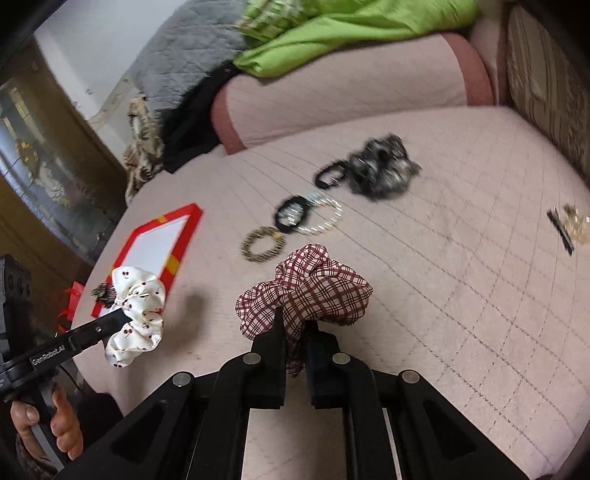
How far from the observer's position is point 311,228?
28.3cm

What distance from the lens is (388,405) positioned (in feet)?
0.201

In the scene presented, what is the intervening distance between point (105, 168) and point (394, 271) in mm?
1470

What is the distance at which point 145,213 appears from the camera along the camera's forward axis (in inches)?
24.11

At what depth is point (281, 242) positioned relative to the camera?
0.289 meters

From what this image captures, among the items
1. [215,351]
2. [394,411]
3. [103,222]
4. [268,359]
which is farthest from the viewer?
[103,222]

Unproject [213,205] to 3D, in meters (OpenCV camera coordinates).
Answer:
(-0.155, -0.098, 0.427)

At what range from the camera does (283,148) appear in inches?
18.17

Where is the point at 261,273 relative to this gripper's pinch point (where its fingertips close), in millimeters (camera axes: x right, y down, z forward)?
(-38, -15, 143)

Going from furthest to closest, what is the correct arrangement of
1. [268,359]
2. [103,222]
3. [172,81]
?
[103,222] > [172,81] > [268,359]

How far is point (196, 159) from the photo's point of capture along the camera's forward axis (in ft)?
2.187

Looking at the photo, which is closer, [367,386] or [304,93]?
[367,386]

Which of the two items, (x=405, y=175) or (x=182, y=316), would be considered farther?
(x=182, y=316)

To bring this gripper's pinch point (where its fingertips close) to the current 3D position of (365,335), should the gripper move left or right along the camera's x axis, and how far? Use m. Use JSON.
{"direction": "right", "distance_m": 0.062}

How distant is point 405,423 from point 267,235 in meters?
0.280

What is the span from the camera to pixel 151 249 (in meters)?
0.428

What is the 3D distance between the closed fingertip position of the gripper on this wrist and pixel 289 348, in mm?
25

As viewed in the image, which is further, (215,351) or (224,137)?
(224,137)

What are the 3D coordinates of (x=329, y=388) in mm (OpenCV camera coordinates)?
(13, 45, 67)

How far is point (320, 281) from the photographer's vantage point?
0.348ft

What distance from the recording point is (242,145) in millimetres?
588

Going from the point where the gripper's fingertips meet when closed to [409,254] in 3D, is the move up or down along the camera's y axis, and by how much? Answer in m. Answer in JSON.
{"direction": "up", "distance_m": 0.037}

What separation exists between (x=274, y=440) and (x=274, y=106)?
632 millimetres

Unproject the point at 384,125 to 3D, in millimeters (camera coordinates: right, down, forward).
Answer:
(185, -257, 371)

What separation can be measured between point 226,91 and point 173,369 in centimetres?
68.8

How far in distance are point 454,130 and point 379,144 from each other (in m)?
0.203

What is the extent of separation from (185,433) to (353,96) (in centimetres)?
58.6
